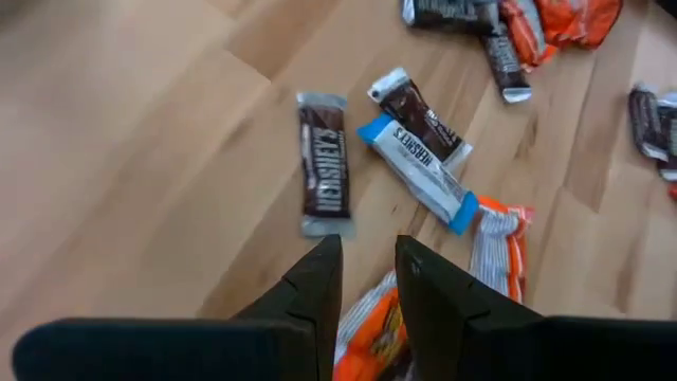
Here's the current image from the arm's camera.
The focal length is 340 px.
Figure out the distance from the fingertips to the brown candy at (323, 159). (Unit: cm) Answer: 10.3 cm
